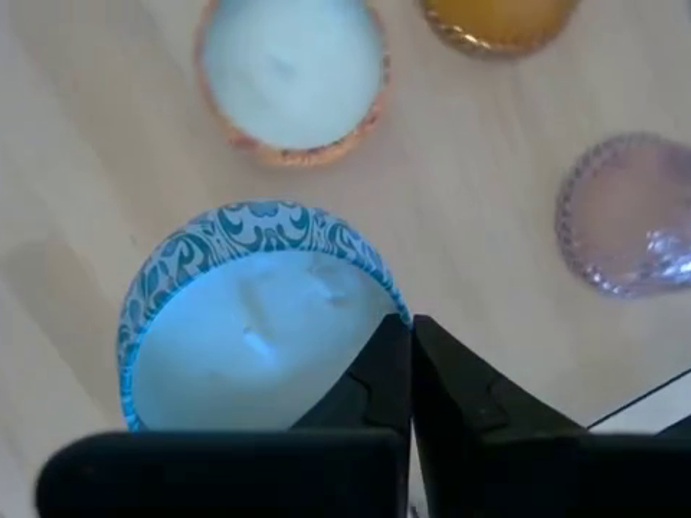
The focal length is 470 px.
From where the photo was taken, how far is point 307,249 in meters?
0.100

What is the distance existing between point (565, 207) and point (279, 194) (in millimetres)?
191

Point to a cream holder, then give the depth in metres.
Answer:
[292,71], 0.148 metres

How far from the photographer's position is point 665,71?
0.187 m

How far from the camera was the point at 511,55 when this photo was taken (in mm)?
181

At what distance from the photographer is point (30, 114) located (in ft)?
0.998

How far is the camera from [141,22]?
0.992 ft

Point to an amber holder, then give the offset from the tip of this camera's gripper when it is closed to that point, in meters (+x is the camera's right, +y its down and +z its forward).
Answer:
[498, 22], offset (0.040, -0.104, 0.057)

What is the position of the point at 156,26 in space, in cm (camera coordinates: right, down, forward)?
(-12.1, -14.9, 30.3)

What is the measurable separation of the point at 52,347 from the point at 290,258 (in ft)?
0.973

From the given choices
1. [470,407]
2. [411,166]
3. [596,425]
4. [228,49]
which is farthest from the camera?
[596,425]

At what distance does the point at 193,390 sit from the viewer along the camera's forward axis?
0.109 meters

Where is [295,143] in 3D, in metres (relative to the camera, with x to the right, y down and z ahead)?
(-0.016, -0.037, 0.151)

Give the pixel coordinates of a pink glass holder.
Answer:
(644,216)

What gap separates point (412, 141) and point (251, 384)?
0.376 ft

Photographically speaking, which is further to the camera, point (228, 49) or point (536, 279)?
point (536, 279)

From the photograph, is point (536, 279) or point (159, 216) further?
point (159, 216)

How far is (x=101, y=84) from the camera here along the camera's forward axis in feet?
1.002

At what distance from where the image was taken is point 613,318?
19.9 centimetres

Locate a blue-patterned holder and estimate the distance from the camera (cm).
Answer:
(248,324), 10.7 cm

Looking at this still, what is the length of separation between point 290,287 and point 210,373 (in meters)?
0.028
